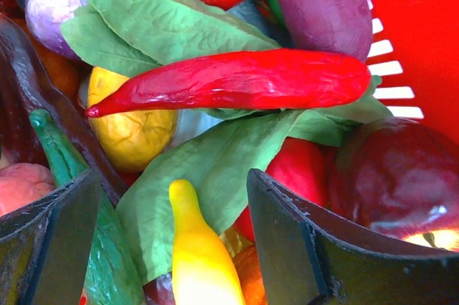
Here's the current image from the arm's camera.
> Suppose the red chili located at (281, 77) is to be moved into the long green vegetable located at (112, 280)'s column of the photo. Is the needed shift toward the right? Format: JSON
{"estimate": "no"}
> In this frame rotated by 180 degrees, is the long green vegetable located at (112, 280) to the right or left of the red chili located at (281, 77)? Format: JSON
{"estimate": "right"}
